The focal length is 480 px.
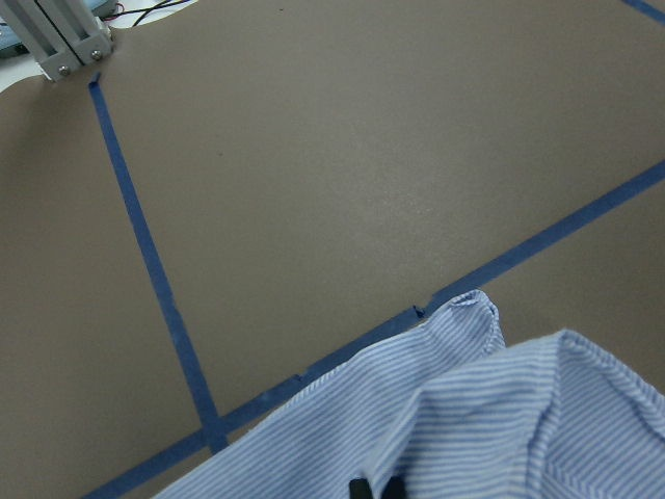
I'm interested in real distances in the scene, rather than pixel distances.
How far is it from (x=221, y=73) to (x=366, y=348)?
11.40 inches

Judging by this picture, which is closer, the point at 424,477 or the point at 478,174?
the point at 424,477

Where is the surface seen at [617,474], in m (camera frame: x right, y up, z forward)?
(0.113, -0.090, 0.191)

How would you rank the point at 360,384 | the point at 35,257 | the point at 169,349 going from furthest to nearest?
the point at 35,257 → the point at 169,349 → the point at 360,384

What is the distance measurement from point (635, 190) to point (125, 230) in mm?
328

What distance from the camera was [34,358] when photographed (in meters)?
0.300

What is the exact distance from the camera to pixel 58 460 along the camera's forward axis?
0.856 ft

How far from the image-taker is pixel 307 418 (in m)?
0.225

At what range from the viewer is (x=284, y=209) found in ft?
1.057

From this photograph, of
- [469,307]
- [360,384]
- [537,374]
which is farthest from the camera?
[469,307]

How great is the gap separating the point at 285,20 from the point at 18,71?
47.9 centimetres

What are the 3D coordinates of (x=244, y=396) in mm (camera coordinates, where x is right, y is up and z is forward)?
(-48, -80, 259)

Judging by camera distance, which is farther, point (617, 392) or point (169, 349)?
point (169, 349)

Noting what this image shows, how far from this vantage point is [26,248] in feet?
1.152

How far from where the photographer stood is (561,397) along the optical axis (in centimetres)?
20.0

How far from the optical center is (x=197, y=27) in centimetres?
45.8

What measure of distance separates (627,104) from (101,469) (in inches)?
15.01

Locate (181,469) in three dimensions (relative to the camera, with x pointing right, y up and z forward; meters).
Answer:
(-0.078, -0.113, 0.246)

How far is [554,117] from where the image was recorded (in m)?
0.316

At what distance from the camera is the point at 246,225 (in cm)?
32.1

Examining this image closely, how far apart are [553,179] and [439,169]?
0.226ft

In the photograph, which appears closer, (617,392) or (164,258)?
(617,392)

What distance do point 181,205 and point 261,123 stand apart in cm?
8.9
